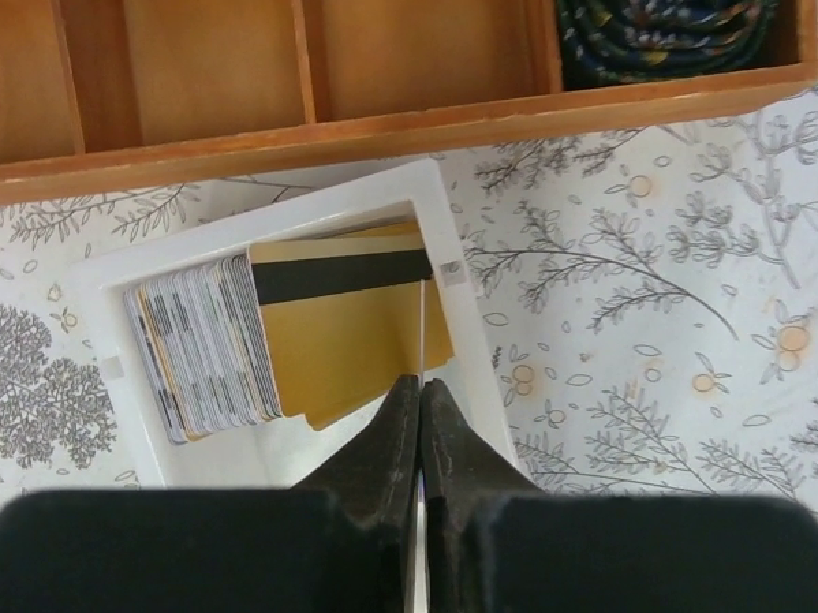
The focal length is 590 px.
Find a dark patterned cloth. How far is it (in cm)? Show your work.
Location: (650, 32)
Edge pixels: (560, 35), (765, 35)
Apparent span = 765 - 560 = 205 px
Physical span ≈ 7.0 cm
Distance = focal length · physical span / apparent span = 590 · 7.0 / 205 = 20.1 cm
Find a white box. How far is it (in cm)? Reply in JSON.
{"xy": [264, 455], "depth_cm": 26.6}
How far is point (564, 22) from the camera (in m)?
0.197
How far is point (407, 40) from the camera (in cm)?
24.2
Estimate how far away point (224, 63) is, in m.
0.246
